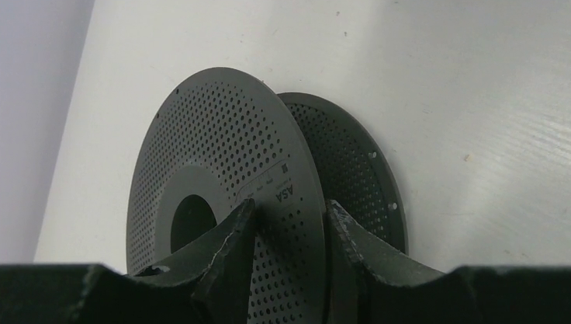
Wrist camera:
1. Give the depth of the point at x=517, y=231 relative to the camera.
I'd say 0.152 metres.
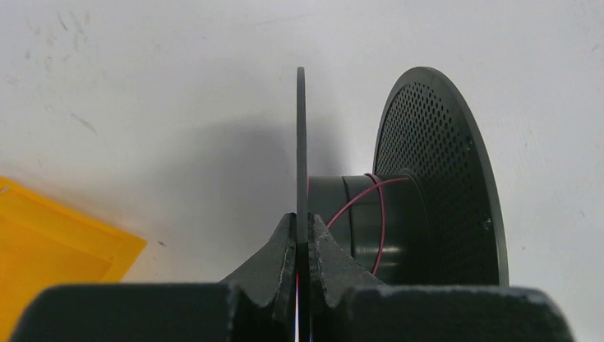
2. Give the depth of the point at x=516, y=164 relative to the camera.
I'd say 0.371 metres.
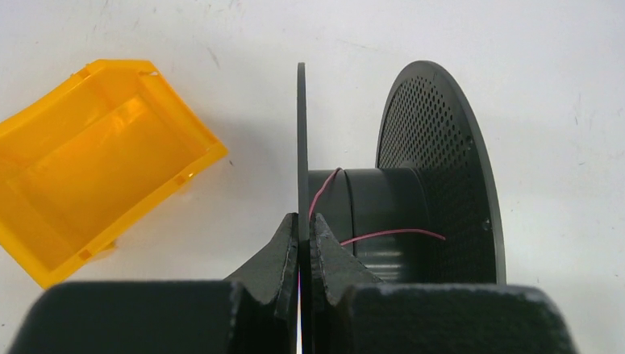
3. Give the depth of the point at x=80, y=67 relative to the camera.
I'd say 0.348 metres.
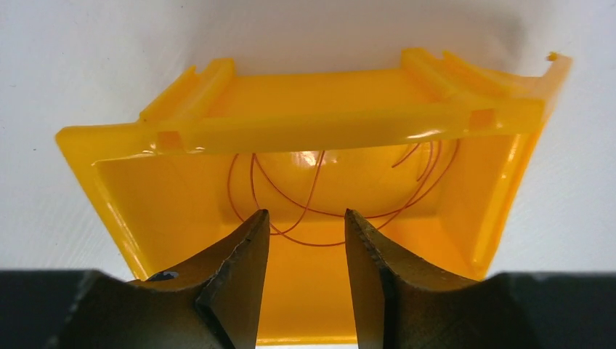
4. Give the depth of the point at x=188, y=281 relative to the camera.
I'd say 0.065 metres.
